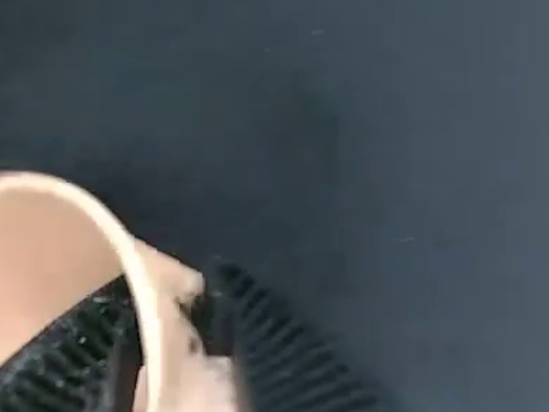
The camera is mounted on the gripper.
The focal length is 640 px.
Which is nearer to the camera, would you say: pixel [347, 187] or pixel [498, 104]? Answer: pixel [347, 187]
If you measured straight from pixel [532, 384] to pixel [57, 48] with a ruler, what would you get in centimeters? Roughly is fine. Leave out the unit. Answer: 26
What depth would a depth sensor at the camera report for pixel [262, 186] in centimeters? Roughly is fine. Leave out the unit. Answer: 21
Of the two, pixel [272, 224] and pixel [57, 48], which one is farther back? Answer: pixel [272, 224]
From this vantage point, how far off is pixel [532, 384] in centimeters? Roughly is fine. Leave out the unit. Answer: 31
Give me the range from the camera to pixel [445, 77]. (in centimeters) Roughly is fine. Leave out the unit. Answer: 26
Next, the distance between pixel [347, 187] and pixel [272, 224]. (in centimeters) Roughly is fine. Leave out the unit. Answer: 4
